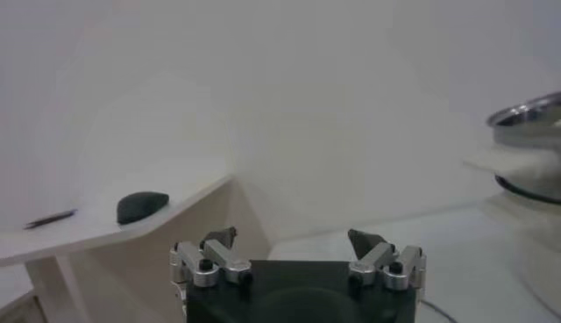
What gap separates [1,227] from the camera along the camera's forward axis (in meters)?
0.92

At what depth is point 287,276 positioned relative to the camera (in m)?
0.16

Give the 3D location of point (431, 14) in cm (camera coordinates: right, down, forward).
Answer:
(30.3, -30.3, 57.4)

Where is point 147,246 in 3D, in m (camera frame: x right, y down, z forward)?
(-0.385, 0.231, 0.834)

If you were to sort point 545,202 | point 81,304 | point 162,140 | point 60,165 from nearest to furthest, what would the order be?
point 545,202 < point 162,140 < point 60,165 < point 81,304

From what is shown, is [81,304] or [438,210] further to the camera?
[81,304]

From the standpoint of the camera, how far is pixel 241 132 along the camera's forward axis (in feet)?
2.30

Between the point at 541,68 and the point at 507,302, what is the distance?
1.592 ft

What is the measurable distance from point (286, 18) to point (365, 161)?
14.16 inches

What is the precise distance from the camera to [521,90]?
1.887 ft

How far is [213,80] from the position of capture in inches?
26.98

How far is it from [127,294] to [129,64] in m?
0.68

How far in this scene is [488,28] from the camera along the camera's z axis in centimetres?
56.3

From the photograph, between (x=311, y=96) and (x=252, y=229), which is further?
(x=252, y=229)

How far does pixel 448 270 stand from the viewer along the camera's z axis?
0.42 meters

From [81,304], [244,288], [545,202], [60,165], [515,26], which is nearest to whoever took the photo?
[244,288]

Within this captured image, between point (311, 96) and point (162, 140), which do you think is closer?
point (311, 96)

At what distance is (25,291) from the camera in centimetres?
97.8

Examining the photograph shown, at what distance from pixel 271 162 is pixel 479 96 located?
467mm

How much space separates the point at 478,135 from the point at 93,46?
0.93 metres

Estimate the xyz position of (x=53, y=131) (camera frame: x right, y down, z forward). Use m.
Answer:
(-0.638, -0.098, 0.803)

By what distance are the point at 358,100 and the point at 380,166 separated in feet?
0.51

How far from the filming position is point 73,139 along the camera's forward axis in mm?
799
